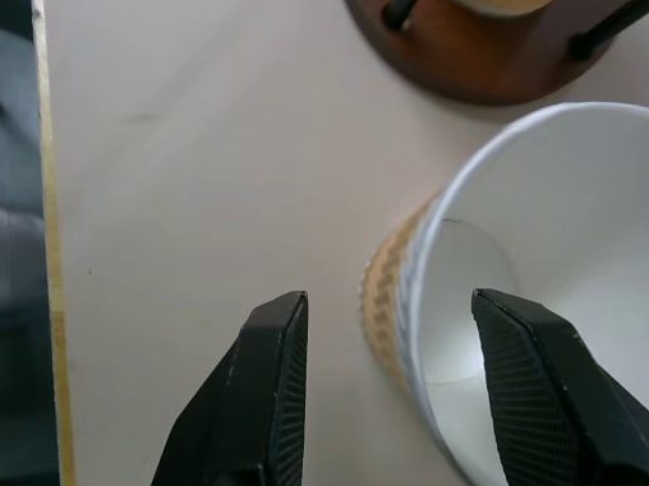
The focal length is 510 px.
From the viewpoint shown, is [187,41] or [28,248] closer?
[187,41]

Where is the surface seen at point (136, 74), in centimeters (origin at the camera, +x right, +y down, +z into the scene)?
(-5.9, -5.3, 16.0)

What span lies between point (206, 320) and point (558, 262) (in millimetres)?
107

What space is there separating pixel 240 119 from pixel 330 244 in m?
0.050

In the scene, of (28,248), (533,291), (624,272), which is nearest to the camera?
(624,272)

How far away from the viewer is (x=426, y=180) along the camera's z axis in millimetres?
173

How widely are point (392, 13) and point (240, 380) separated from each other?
0.131m

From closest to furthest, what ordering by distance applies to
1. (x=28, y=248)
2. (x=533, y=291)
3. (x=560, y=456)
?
(x=560, y=456), (x=533, y=291), (x=28, y=248)

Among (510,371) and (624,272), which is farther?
(624,272)

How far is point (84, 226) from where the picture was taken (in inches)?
6.06

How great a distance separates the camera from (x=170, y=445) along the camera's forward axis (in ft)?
0.206

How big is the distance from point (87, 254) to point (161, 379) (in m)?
0.044

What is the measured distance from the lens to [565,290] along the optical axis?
0.487 ft

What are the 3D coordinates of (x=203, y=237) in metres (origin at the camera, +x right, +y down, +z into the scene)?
(-0.038, -0.001, 0.159)

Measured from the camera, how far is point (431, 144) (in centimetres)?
17.4

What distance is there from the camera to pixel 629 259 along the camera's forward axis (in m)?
0.130

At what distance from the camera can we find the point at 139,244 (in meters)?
0.156

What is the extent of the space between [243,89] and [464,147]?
78 mm

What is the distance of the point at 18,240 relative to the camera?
35.5 centimetres

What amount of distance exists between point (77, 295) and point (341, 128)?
0.098m

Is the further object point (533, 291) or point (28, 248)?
point (28, 248)

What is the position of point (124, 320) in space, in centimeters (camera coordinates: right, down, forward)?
(-6.1, 2.4, 15.3)

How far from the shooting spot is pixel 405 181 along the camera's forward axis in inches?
6.74
